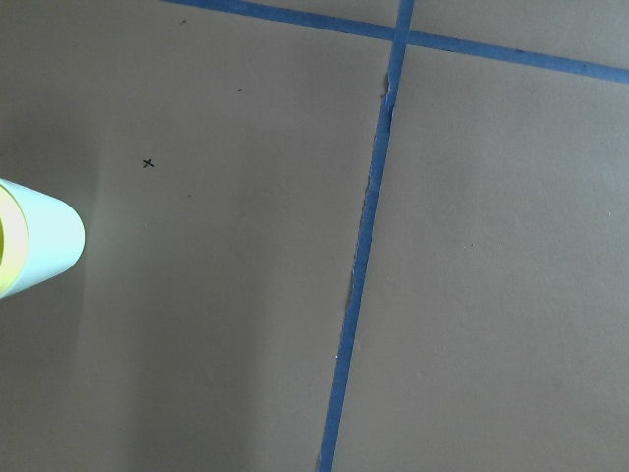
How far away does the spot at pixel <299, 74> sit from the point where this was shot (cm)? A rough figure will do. around 33 centimetres
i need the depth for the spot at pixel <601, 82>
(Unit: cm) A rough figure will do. around 34 centimetres
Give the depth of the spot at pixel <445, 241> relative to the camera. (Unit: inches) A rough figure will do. around 13 inches
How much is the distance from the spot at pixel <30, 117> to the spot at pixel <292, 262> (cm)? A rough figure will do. around 22 centimetres
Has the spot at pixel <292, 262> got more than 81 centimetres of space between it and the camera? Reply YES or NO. NO
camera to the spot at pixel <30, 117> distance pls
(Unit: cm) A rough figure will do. around 33 centimetres
